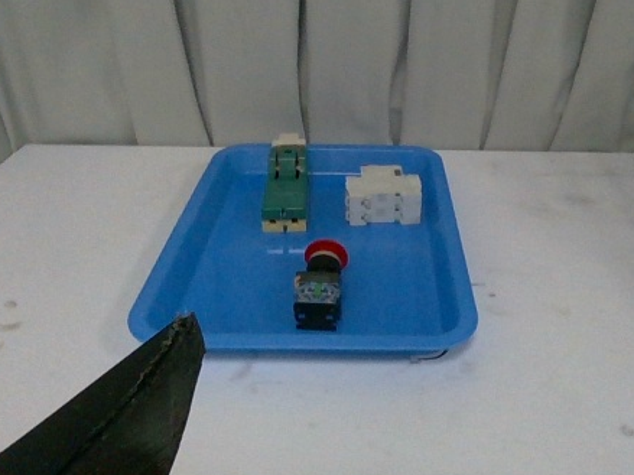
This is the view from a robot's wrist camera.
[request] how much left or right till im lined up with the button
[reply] left 5.2 cm
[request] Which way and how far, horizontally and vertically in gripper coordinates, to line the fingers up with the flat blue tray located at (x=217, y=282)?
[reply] left 14.8 cm, down 24.9 cm
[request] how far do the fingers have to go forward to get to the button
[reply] 29.2 cm
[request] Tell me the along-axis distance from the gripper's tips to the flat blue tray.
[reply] 33.2 cm
